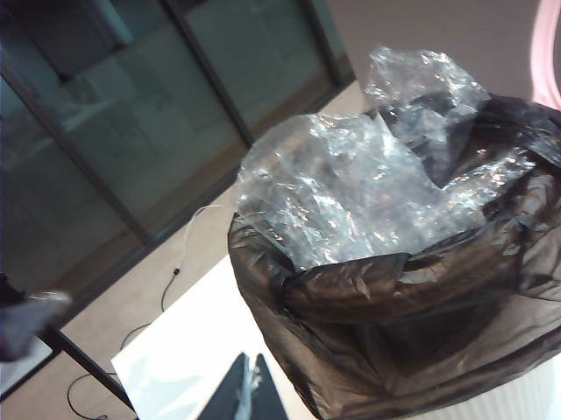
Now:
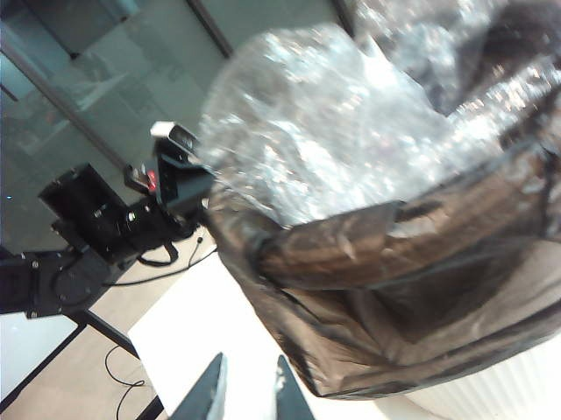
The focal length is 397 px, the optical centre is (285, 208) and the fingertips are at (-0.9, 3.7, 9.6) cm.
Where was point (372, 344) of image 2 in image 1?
[373, 376]
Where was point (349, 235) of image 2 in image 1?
[365, 278]
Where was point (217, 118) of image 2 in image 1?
[251, 170]
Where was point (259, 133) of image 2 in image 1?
[284, 185]
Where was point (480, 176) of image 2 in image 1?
[471, 239]
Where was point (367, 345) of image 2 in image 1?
[369, 376]
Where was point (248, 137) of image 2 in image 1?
[274, 187]
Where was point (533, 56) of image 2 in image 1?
[510, 146]
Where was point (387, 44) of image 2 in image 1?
[389, 117]
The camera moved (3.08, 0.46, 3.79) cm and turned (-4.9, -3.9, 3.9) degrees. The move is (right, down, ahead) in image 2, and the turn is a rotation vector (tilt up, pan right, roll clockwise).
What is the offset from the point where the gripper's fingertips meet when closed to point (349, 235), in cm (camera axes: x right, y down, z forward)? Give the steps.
In image 1: (365, 278)
Lens distortion: small
Without the rotation = (365, 278) rotated by (4.9, 3.9, -3.9) degrees = (396, 238)
Shift in x = 396 − 349 = 47 px
Pixels from centre = 396 − 285 = 111 px
Depth = (focal length × move right − pixels from centre × move ahead) ÷ shift = (397 × 3.08 − 111 × 3.79) ÷ 47 = (1222.76 − 420.69) ÷ 47 = 802.07 ÷ 47 = 17.1 cm
Right of the camera = (x − centre x) × depth ÷ focal length = (349 − 285) × 17.1 ÷ 397 = 2.8 cm
Down from the camera = (y − centre y) × depth ÷ focal length = (235 − 208) × 17.1 ÷ 397 = 1.2 cm
Offset = (right, down, depth) − fingertips = (2.8, 1.2, 17.1) − (-0.9, 3.7, 9.6) = (3.7, -2.5, 7.5) cm
Between the fingers? no
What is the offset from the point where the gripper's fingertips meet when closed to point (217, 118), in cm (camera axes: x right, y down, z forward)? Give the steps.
In image 1: (251, 170)
Lens distortion: small
Without the rotation = (251, 170) rotated by (4.9, 3.9, -3.9) degrees = (274, 137)
Shift in x = 274 − 217 = 57 px
Pixels from centre = 274 − 285 = -11 px
Depth = (focal length × move right − pixels from centre × move ahead) ÷ shift = (397 × 3.08 − (-11) × 3.79) ÷ 57 = (1222.76 − (-41.69)) ÷ 57 = 1264.45 ÷ 57 = 22.2 cm
Right of the camera = (x − centre x) × depth ÷ focal length = (217 − 285) × 22.2 ÷ 397 = -3.8 cm
Down from the camera = (y − centre y) × depth ÷ focal length = (118 − 208) × 22.2 ÷ 397 = -5.0 cm
Offset = (right, down, depth) − fingertips = (-3.8, -5.0, 22.2) − (-0.9, 3.7, 9.6) = (-2.9, -8.7, 12.6) cm
Between the fingers? no
